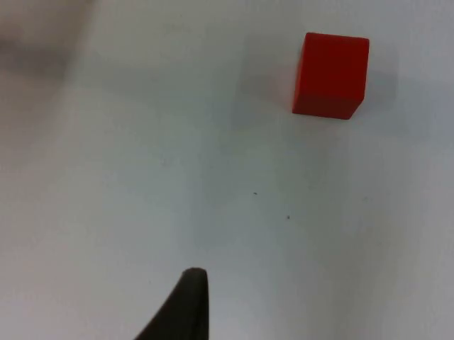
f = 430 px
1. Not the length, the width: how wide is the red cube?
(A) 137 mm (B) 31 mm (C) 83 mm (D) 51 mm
D
